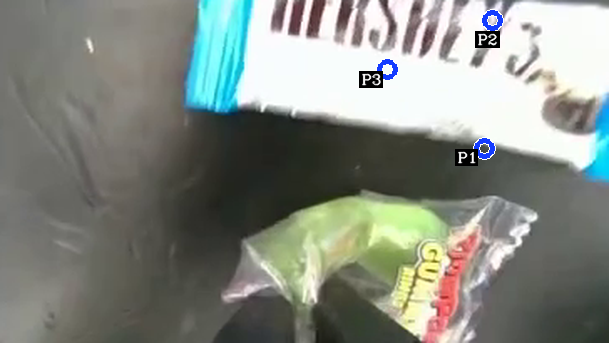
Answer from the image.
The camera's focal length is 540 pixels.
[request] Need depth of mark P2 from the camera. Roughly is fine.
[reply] approx. 0.11 metres
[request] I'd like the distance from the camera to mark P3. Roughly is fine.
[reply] approx. 0.11 metres
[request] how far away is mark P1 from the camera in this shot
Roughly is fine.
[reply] approx. 0.12 metres
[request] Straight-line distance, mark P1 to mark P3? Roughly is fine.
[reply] approx. 0.03 metres
